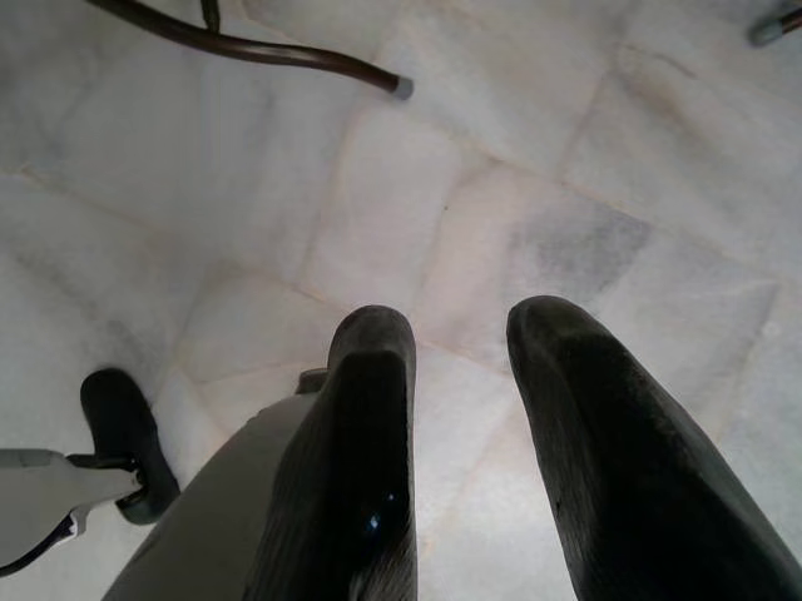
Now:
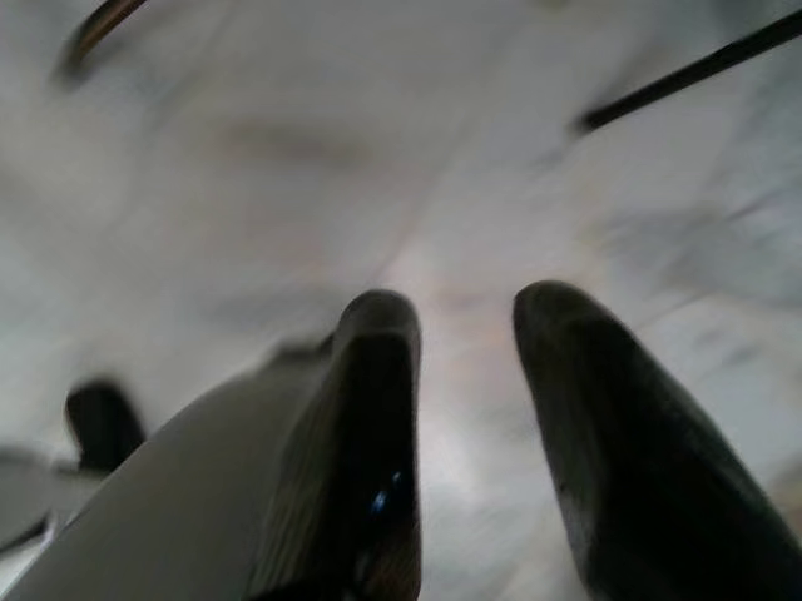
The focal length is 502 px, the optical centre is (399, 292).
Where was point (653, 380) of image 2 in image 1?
on the gripper
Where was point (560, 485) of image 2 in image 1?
on the gripper
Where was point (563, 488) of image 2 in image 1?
on the gripper
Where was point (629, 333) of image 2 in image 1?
on the gripper
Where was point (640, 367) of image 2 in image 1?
on the gripper
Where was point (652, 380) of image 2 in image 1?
on the gripper
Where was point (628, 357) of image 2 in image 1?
on the gripper
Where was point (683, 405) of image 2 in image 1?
on the gripper
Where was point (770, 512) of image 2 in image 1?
on the gripper
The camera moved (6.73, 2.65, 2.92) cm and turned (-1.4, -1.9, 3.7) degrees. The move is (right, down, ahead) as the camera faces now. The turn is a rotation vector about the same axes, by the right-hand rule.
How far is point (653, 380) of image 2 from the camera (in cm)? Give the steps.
In image 1: it moves with the camera, so can't triangulate
Estimated depth ≈ 6.4 cm
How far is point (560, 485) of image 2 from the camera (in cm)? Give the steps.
In image 1: it moves with the camera, so can't triangulate
Estimated depth ≈ 7.5 cm
